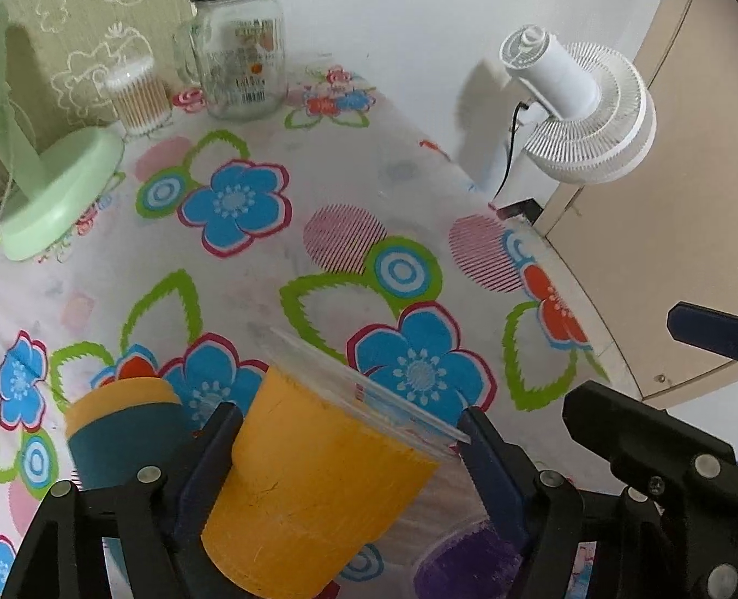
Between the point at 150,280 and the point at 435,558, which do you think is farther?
the point at 150,280

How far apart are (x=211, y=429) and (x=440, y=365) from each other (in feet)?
0.429

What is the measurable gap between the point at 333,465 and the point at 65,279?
25.6cm

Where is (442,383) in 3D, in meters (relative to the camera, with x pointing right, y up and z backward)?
(0.041, -0.046, -0.179)

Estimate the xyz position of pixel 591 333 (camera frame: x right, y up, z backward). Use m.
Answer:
(0.835, -0.113, -1.053)

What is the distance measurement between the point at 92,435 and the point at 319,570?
0.105 m

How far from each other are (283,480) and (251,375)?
103mm

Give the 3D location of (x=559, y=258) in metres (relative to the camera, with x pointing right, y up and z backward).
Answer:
(0.770, 0.174, -1.189)

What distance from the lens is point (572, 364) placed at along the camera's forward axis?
0.192m

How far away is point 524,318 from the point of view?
8.01 inches

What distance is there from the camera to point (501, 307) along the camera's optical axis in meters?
0.205

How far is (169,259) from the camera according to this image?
0.196 meters

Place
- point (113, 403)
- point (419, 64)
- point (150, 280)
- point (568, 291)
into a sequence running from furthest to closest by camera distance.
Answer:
point (568, 291)
point (419, 64)
point (150, 280)
point (113, 403)

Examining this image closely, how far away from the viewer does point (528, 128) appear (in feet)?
1.513

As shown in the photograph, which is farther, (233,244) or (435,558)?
(233,244)

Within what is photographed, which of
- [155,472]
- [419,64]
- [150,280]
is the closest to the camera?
[155,472]

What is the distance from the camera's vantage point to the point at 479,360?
18.7 cm

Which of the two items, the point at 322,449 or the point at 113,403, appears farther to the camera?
the point at 113,403

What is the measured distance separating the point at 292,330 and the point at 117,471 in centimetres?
11.9

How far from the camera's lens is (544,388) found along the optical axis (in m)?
0.183

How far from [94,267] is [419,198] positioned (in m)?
0.251

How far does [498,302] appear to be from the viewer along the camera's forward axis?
0.206m

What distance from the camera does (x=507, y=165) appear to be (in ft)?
1.730
